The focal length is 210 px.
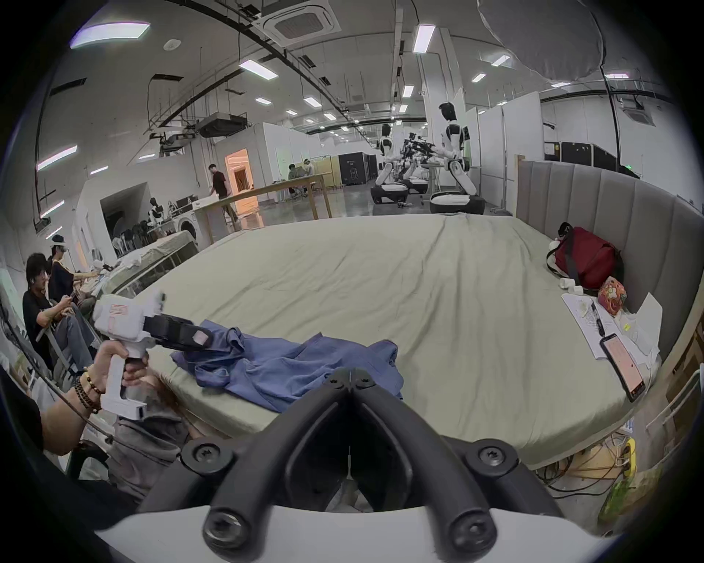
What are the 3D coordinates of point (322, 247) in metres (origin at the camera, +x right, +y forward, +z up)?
(-0.116, 0.799, 0.135)

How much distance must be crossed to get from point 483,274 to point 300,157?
28.423 ft

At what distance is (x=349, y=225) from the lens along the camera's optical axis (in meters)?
1.047

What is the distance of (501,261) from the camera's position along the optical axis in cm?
52.7

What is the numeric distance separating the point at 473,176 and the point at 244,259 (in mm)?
4523

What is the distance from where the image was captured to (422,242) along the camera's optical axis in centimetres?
71.9

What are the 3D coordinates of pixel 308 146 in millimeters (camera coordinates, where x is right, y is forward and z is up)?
(-1712, 7017, 5376)

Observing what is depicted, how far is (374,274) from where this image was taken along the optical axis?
1.837 feet

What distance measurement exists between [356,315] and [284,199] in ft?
24.232

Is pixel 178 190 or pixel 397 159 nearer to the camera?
pixel 397 159

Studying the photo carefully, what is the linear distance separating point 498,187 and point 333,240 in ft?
11.222

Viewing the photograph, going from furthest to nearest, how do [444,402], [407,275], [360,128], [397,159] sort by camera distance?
[360,128]
[397,159]
[407,275]
[444,402]

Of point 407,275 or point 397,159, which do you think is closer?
point 407,275

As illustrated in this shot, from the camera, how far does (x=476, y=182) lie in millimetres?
3423

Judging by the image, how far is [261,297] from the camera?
1.730ft

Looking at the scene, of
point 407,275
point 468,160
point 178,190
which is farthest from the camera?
point 178,190

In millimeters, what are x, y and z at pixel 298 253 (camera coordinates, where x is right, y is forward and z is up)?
(-207, 783, 111)

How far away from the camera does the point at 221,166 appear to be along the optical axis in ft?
20.107

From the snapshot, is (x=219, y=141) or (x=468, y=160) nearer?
(x=468, y=160)

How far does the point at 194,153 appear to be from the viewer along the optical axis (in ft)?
16.909

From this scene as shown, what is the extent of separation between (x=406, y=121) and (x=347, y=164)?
2919mm

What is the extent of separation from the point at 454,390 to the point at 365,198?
4830mm

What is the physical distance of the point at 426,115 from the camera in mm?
4224
